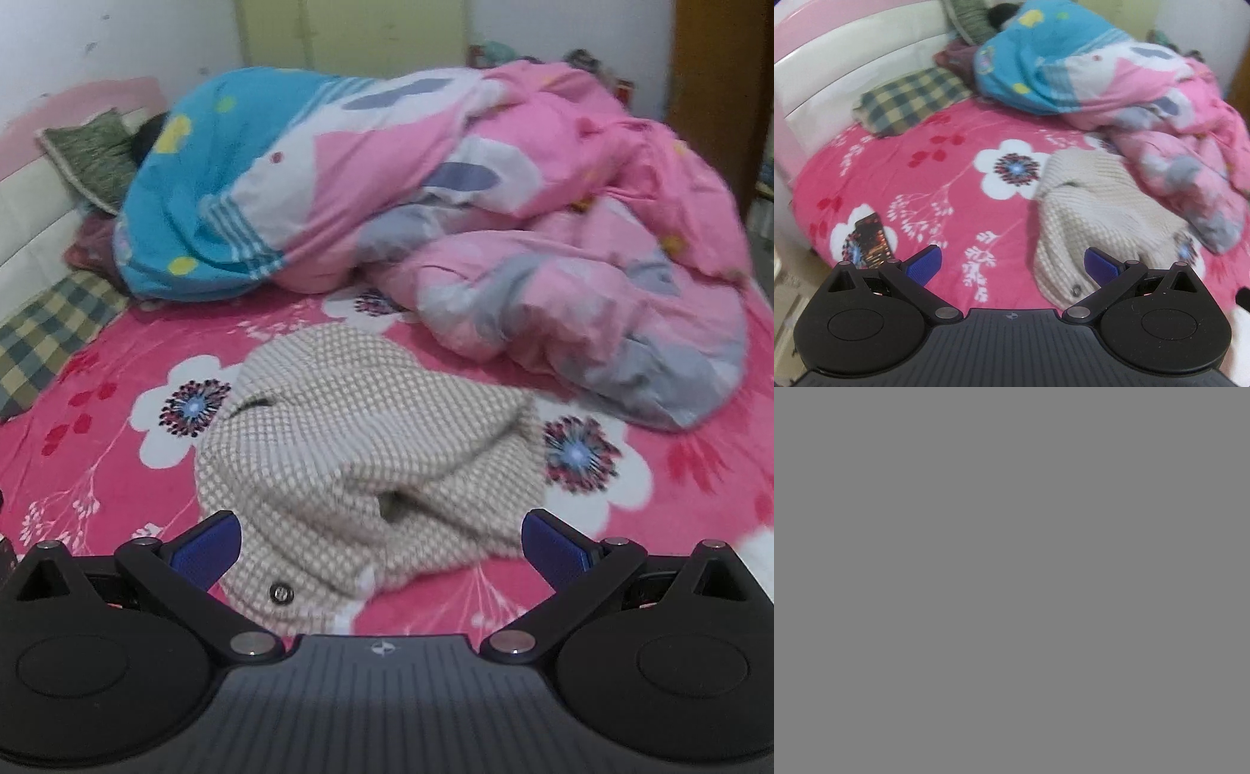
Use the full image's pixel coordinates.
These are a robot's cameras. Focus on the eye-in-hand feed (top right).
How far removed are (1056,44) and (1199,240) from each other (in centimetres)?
78.0

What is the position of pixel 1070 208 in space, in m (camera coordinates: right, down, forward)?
(0.104, 0.018, 0.411)

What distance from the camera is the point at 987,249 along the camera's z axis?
18.08 inches

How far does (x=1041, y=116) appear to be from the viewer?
2.458 feet

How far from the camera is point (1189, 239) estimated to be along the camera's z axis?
536mm

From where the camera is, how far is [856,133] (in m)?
0.598

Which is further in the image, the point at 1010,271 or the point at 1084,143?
the point at 1084,143

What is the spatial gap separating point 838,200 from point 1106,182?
0.704 m

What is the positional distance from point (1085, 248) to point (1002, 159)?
1.130 feet

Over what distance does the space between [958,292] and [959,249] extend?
0.094 m

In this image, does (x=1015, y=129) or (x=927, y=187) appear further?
(x=1015, y=129)

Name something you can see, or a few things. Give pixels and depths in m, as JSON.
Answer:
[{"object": "dark rectangular card", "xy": [872, 238], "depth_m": 0.422}, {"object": "garment", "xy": [1095, 220], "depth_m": 0.401}]

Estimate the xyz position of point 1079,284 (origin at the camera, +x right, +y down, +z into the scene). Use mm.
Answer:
(121, 163, 389)

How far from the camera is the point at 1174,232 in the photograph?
1.480ft

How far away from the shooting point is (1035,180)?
1.907ft

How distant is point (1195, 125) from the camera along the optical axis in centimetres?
62.1

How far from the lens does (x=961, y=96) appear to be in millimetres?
749

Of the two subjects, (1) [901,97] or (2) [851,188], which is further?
(1) [901,97]
